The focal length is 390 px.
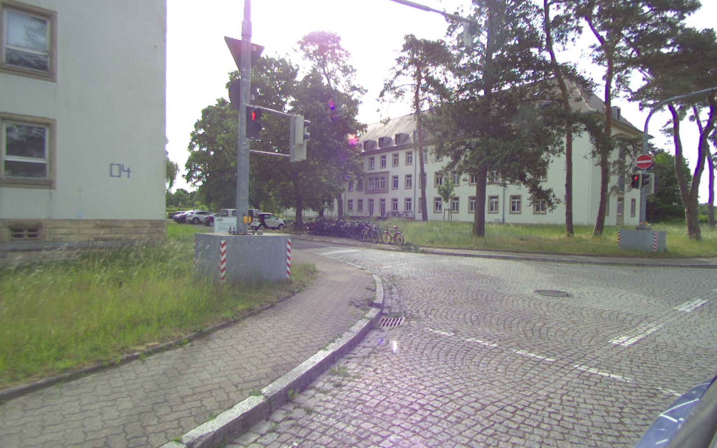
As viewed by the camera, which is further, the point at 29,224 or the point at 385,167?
the point at 385,167

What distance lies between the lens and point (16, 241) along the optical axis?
12.7 meters

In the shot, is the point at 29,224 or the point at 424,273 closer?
the point at 424,273

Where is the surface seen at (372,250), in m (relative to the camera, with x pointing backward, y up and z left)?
(-16.50, -1.07, -0.59)

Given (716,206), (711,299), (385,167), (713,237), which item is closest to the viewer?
(711,299)

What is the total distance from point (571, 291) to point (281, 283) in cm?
575

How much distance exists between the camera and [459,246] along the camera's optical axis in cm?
1808

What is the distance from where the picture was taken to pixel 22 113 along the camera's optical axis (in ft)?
41.2

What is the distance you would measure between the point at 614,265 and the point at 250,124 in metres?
12.3

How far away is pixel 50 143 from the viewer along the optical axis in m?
13.0

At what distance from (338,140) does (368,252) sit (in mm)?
16758

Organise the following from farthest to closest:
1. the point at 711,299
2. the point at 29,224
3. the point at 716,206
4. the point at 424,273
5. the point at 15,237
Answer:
the point at 716,206 → the point at 15,237 → the point at 29,224 → the point at 424,273 → the point at 711,299

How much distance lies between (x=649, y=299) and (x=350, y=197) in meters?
65.0

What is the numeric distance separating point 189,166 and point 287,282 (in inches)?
2002

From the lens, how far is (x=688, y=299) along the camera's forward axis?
24.2ft

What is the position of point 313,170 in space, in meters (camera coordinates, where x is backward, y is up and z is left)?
(-31.55, 4.13, 3.57)

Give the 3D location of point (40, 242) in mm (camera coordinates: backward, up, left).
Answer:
(-12978, -592, 10503)

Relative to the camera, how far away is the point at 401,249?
1766 centimetres

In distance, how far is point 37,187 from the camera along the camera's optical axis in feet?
42.2

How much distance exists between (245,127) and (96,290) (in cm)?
369

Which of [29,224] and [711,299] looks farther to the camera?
[29,224]

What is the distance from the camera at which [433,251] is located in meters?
16.9

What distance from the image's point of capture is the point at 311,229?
98.7 feet
